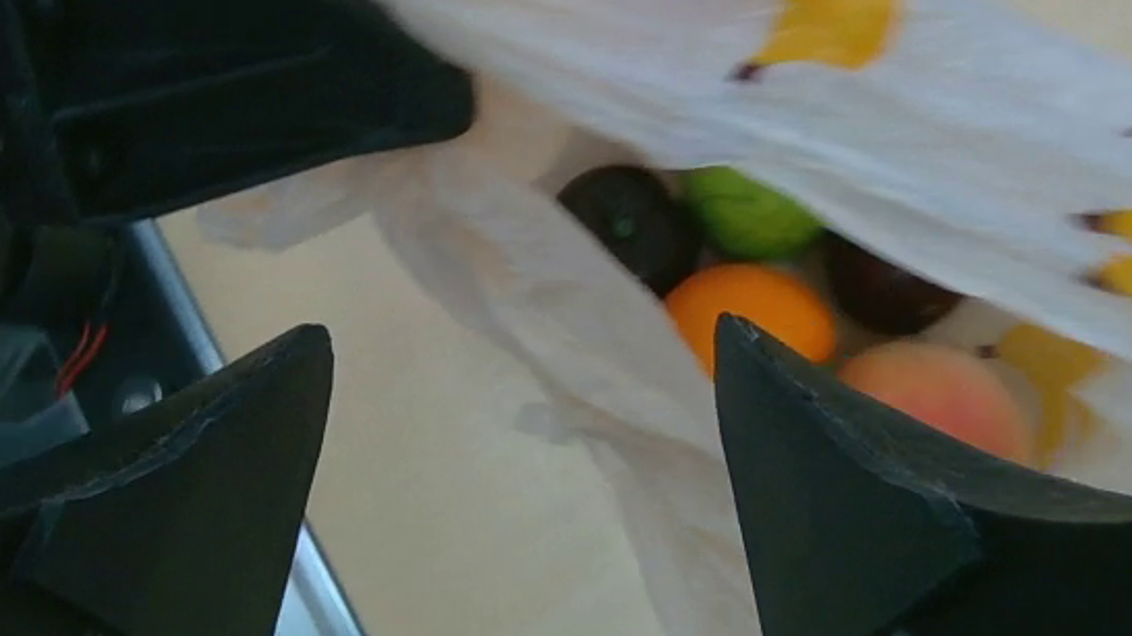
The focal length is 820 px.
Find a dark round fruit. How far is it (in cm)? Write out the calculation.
Location: (888, 299)
Endpoints: (825, 269), (935, 322)
Size in pixels = sqrt((935 - 825)^2 + (322 - 269)^2) = 122 px
Physical size: about 4.5 cm
Distance from the camera = focal length * physical size / size in pixels = 820 * 4.5 / 122 = 30.2 cm
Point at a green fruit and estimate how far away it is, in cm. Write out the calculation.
Location: (749, 220)
Endpoints: (685, 189), (802, 248)
Size in pixels = sqrt((802 - 685)^2 + (248 - 189)^2) = 131 px
Physical size: about 5.2 cm
Distance from the camera = focal length * physical size / size in pixels = 820 * 5.2 / 131 = 32.5 cm
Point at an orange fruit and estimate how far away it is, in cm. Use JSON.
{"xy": [774, 299], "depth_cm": 30.8}
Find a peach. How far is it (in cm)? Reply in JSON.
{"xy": [940, 386], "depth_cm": 28.5}
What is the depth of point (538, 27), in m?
0.154
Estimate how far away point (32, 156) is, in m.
0.136
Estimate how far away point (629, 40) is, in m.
0.152
